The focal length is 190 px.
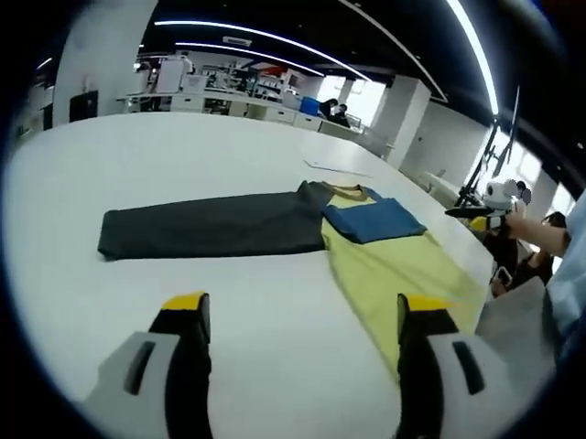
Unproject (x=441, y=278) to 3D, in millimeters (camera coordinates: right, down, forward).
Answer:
(278, 126, 294)

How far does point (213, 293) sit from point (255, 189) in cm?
21.9

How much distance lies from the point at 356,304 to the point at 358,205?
0.845ft

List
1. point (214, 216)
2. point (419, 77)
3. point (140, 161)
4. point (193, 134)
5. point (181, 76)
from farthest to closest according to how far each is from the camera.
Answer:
1. point (419, 77)
2. point (181, 76)
3. point (193, 134)
4. point (140, 161)
5. point (214, 216)

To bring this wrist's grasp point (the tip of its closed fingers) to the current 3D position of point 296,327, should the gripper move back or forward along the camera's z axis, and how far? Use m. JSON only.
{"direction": "forward", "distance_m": 0.038}

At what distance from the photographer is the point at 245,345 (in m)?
0.13

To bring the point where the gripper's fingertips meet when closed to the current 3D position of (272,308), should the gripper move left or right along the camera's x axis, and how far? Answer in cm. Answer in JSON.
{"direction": "left", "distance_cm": 2.6}

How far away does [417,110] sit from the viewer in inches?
137.00

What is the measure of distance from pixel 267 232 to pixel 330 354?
6.80 inches

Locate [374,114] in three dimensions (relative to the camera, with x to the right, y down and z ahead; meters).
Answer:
(2.045, -2.833, 4.670)

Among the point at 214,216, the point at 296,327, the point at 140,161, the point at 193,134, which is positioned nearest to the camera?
the point at 296,327

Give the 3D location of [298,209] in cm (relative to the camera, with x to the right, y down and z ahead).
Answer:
(-0.6, -0.9, 33.2)

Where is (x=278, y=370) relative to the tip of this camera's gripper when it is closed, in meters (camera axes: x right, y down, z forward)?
(-0.017, 0.080, -0.003)

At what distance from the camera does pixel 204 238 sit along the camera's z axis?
0.21 metres

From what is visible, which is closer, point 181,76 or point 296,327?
point 296,327

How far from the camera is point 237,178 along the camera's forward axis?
35.7 cm

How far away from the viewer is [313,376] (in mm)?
123

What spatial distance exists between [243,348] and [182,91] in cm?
238.8

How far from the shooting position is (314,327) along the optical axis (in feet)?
0.55

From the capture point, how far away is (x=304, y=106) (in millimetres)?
2478

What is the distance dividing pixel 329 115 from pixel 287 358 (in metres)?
3.32

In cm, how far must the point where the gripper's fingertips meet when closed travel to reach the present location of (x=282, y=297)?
7.3

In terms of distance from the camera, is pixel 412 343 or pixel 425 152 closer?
pixel 412 343

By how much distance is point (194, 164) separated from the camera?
353 millimetres

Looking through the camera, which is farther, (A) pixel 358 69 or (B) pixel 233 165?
(A) pixel 358 69

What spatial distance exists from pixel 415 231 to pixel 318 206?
25.2 centimetres

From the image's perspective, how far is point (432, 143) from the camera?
3.88 meters
